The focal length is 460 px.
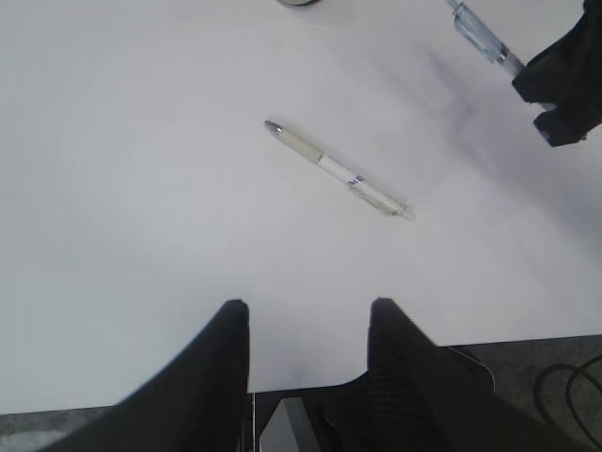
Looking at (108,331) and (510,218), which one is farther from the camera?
(510,218)

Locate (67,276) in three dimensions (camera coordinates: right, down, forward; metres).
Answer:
(-0.177, 0.050, 0.353)

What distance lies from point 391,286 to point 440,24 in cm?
23.9

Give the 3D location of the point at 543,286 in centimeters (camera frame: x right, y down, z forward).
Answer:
(21.1, 6.6, 40.7)

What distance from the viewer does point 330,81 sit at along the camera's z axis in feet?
1.310

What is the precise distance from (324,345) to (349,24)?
0.275 meters

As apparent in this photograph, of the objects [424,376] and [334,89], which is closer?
[424,376]

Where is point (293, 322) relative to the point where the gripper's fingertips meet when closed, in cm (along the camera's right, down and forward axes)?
(-0.9, 5.8, 25.3)

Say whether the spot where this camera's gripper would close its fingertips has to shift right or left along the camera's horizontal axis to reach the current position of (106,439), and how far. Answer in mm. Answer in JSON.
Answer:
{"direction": "left", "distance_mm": 29}

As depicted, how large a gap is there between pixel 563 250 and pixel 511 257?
50mm

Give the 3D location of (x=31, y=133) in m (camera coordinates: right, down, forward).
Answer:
(-0.208, -0.060, 0.360)

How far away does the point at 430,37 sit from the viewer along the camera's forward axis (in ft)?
1.367

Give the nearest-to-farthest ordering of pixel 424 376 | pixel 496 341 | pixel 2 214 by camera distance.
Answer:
pixel 424 376, pixel 2 214, pixel 496 341

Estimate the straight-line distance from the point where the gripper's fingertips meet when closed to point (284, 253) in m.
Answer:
0.258

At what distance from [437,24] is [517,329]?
0.277 m

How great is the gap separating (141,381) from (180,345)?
0.123ft

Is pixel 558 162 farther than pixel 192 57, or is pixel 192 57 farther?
pixel 558 162

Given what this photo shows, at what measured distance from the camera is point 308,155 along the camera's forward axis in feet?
1.254

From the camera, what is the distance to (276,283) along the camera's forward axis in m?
0.375

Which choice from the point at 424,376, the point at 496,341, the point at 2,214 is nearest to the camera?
the point at 424,376

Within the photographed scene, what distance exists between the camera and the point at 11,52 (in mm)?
364

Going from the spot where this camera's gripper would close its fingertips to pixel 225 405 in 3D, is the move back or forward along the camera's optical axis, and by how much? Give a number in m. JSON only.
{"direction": "back", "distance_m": 0.030}

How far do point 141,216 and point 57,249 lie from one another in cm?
6.5

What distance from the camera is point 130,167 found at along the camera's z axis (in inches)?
14.48

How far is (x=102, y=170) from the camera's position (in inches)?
14.36

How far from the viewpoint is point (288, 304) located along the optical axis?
374 mm

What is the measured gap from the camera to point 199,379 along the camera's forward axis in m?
0.081
